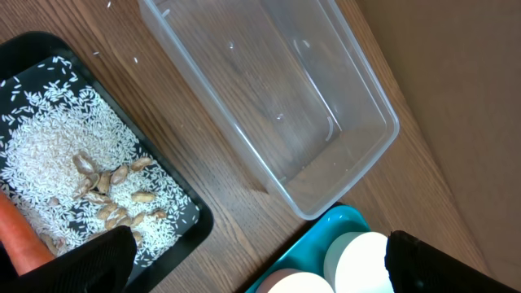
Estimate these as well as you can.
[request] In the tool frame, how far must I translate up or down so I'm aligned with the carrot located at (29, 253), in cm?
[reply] It's 13.0 centimeters down.
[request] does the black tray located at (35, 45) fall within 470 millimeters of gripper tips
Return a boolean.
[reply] True
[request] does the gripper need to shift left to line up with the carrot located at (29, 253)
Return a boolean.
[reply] True
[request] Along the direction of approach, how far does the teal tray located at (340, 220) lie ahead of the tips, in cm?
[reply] 25.4 centimeters along the approach axis.
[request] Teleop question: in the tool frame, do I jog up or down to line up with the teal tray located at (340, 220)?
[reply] It's down.
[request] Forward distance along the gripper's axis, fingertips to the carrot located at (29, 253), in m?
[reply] Something like 0.109 meters.
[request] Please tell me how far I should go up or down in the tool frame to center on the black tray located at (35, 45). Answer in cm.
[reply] It's 4.8 centimeters up.
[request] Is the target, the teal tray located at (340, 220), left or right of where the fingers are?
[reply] Right.
